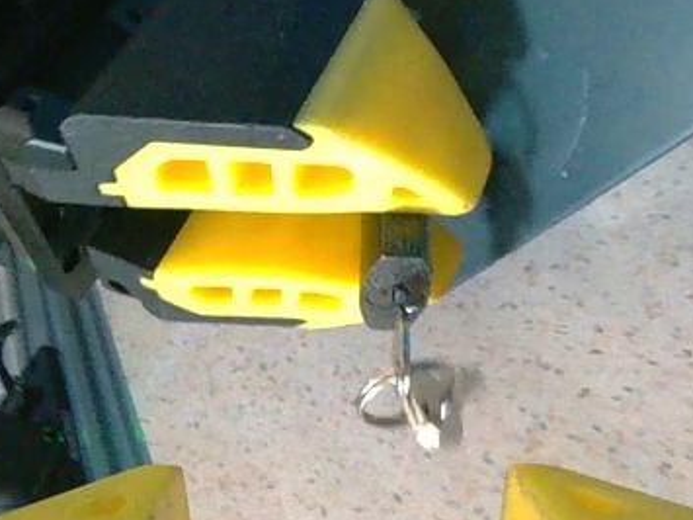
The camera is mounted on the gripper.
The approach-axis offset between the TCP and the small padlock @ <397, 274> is 5.1 centimeters.
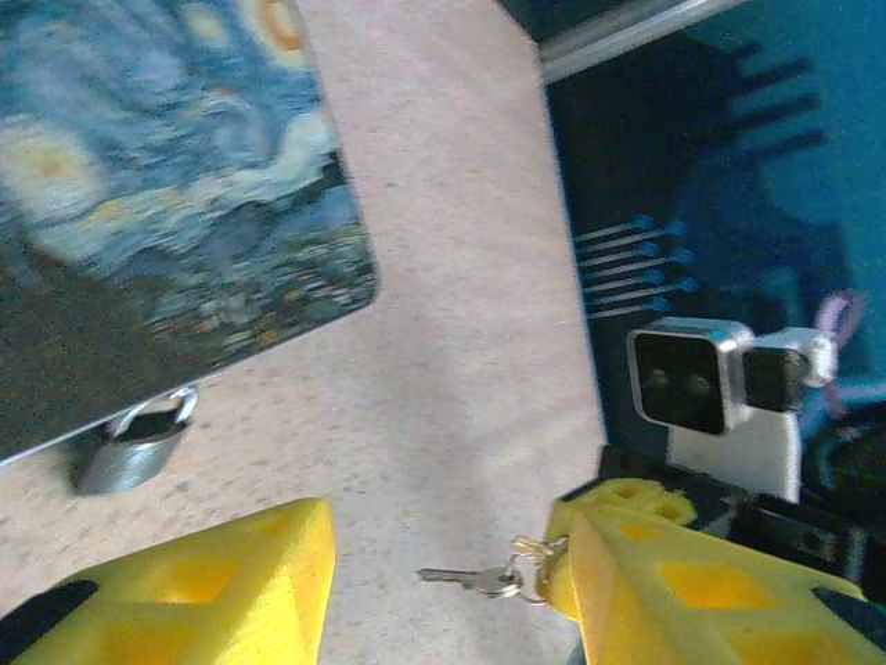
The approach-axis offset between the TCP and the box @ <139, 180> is 7.6 centimeters.
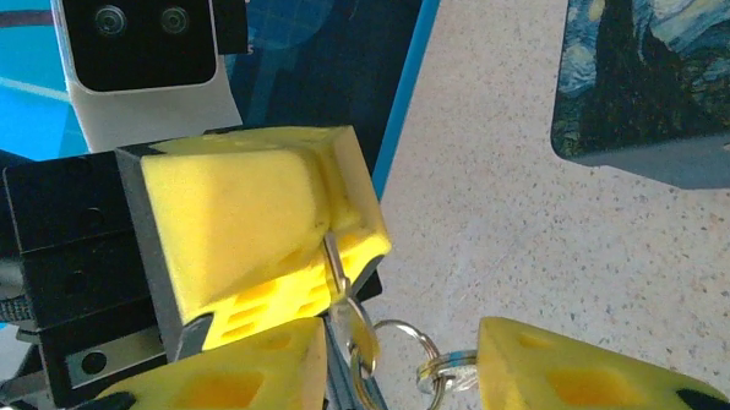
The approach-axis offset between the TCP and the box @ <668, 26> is 10.5 centimeters.
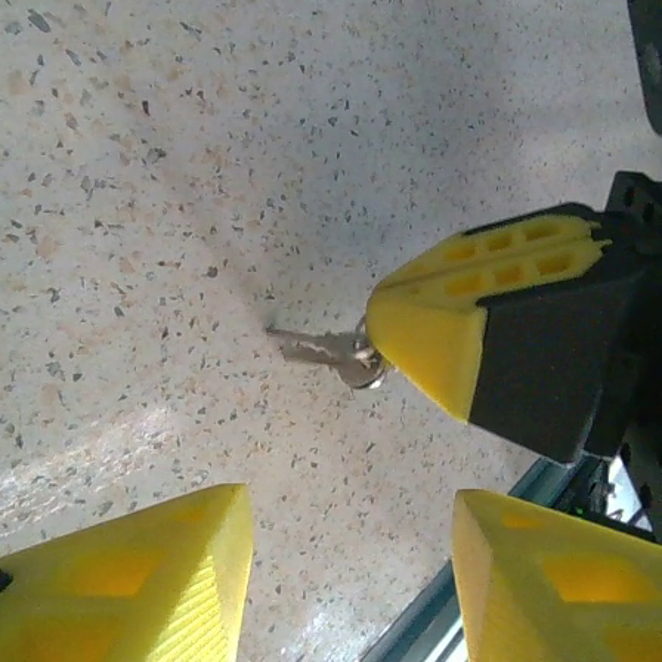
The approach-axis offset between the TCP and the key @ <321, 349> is 9.1 centimeters.
